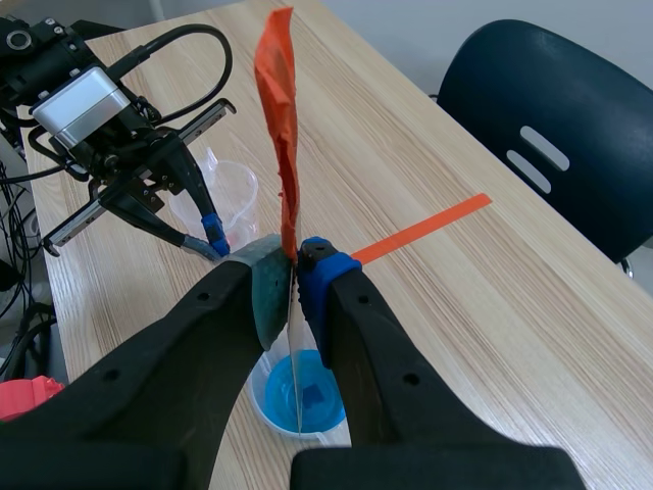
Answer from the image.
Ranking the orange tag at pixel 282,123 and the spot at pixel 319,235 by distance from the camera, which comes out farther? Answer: The spot at pixel 319,235 is more distant.
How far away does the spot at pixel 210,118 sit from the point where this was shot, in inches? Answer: I'd estimate 11.9 inches.
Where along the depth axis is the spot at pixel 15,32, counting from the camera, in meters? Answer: The spot at pixel 15,32 sits about 0.232 meters away.
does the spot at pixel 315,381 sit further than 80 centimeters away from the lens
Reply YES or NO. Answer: NO
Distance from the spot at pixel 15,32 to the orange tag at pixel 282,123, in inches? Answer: Just about 9.8 inches.
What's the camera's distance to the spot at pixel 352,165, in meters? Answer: 0.565 meters from the camera.
